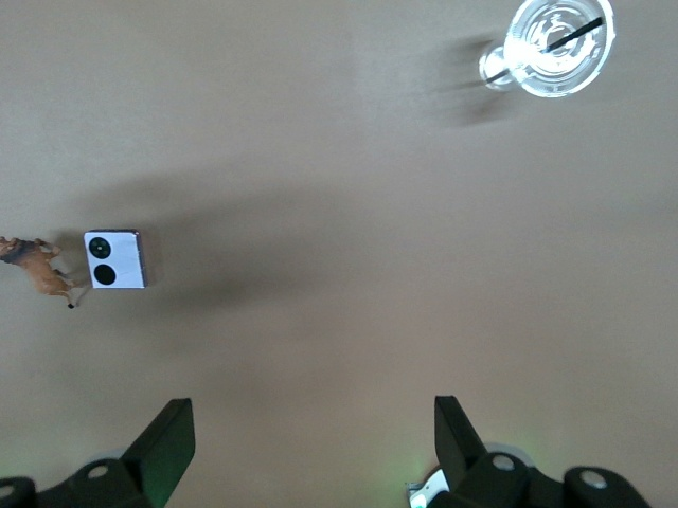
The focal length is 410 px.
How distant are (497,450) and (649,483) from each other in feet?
0.89

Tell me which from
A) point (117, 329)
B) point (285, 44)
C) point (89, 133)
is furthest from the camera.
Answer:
point (117, 329)

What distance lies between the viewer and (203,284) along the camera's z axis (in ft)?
1.97

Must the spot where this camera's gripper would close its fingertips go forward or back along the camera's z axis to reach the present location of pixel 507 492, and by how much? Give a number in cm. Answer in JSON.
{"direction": "back", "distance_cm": 7.1}

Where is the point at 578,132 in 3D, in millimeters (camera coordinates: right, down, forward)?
(308, -160, 527)

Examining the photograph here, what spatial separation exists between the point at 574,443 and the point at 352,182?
0.56 meters

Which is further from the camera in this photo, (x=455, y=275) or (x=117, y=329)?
(x=117, y=329)

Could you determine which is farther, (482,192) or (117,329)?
(117,329)

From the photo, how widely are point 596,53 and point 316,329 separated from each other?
47.3 centimetres

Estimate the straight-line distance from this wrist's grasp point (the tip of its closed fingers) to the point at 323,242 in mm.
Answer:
422

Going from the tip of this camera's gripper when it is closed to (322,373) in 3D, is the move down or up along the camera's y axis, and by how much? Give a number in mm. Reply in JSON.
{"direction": "down", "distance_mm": 124}

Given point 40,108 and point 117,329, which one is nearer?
point 40,108

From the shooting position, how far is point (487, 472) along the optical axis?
0.10 m

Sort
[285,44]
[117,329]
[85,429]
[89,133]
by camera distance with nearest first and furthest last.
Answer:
1. [285,44]
2. [89,133]
3. [117,329]
4. [85,429]

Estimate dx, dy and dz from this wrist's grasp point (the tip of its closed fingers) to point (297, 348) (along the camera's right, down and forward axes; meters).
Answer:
(-0.057, 0.083, 0.465)

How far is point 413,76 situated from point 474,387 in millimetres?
466

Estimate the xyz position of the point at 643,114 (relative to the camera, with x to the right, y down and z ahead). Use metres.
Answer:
(0.386, -0.180, 0.519)

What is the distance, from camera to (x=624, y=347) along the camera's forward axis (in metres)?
0.61

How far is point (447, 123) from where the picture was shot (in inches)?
20.78

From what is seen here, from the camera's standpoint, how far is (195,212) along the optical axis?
0.57 meters

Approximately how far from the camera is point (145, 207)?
56.9 cm

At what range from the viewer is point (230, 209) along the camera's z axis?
56.7 centimetres

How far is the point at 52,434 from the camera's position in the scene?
2.262ft

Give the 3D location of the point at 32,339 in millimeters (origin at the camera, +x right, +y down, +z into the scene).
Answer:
(-484, 131, 635)

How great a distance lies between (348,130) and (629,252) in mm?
429

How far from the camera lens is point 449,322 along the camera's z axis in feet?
2.00

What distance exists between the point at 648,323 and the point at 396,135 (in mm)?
467
